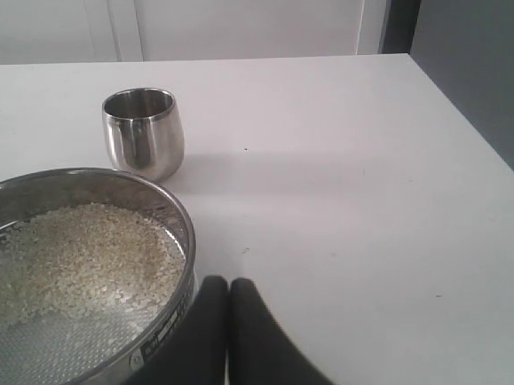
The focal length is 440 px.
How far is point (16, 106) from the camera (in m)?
0.596
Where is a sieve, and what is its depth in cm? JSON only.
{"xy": [35, 373], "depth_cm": 27.8}
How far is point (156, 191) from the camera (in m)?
0.320
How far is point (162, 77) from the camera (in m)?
0.661
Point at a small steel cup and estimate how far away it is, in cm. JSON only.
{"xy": [142, 120], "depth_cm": 38.6}
